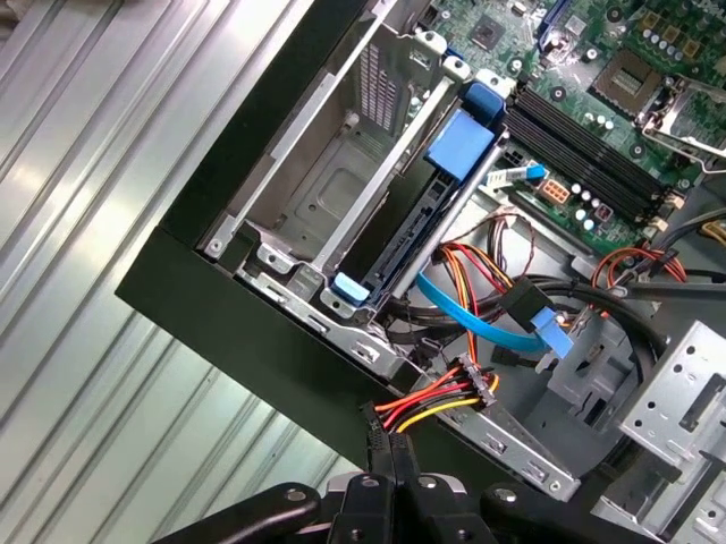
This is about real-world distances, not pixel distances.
Question: If I drew a straight line from the spot at [328, 202] to the spot at [385, 151], how long would it be? Tell me briefly.
Answer: Approximately 6.2 cm.

Question: ok so the spot at [328, 202] and the spot at [683, 447], which one is further away from the camera in this shot
Answer in a sentence.
Answer: The spot at [328, 202] is the more distant one.

Question: Is distance camera to the spot at [227, 453] smaller than 30 cm? Yes or no?
Answer: no

